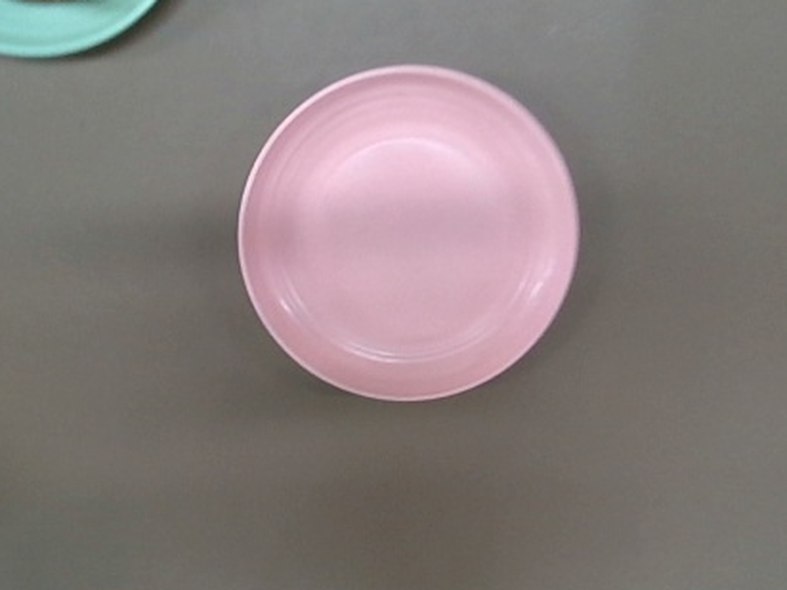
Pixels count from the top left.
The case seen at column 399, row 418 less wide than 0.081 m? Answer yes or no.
I can't spot any case.
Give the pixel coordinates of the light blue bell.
This photo doesn't show any light blue bell.
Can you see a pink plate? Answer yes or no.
yes
